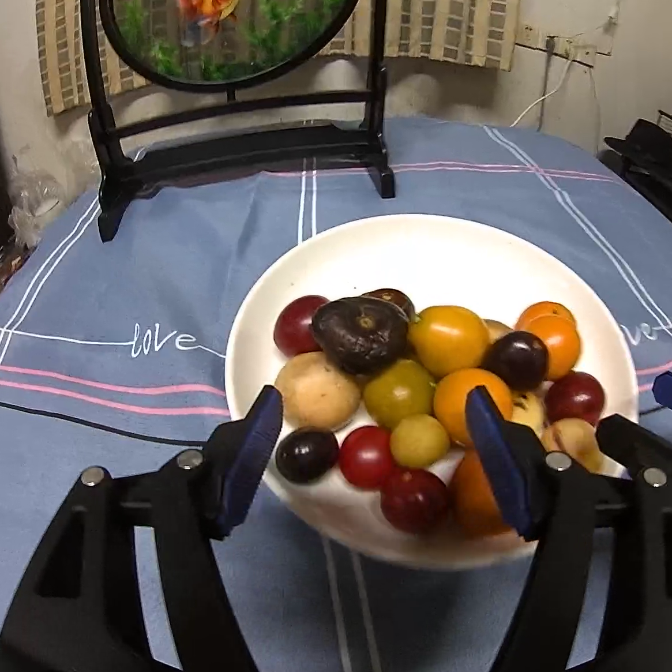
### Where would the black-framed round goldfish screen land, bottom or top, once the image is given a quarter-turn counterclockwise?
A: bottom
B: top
A

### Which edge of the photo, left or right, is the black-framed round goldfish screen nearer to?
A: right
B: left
B

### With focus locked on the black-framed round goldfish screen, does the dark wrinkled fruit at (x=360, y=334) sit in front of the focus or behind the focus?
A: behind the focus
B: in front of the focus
B

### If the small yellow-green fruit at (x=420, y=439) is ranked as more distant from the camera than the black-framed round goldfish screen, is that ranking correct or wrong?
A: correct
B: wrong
B

